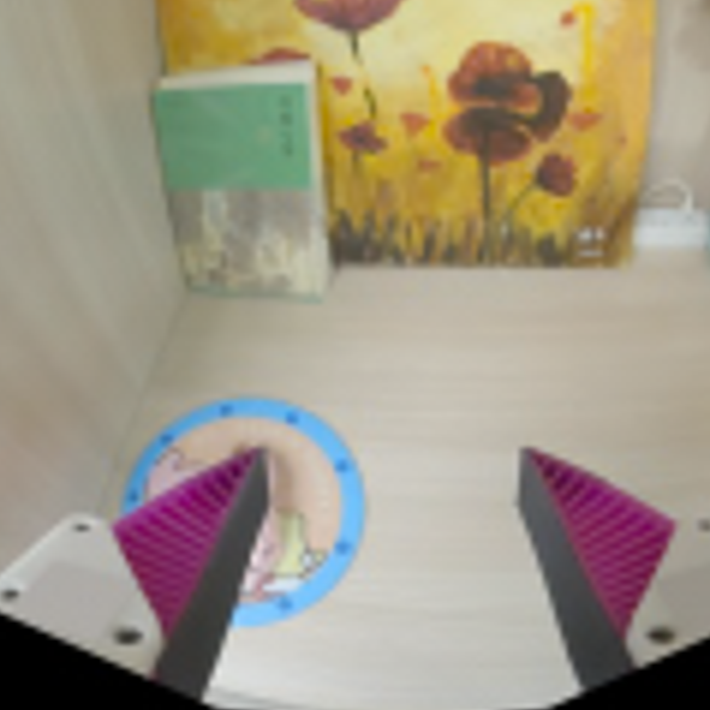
<question>Which one is more in the foreground, point 62,26 or point 647,319?</question>
<answer>point 62,26</answer>
<question>Give an estimate of the distance between point 647,319 and point 211,187. Measure in cm. Just the number.</question>
<answer>47.7</answer>
<question>Quick one: depth of point 211,187? Measure in cm. Just the number.</question>
<answer>50.1</answer>
<question>Relative to the camera, is point 32,32 nearer than point 587,432?</question>
<answer>yes</answer>
<question>How far does the camera sit from point 241,158? Measure in cm. Just the number.</question>
<answer>47.3</answer>
<question>How much distance separates the camera from point 68,295? Measure in cm. Just the number.</question>
<answer>38.4</answer>
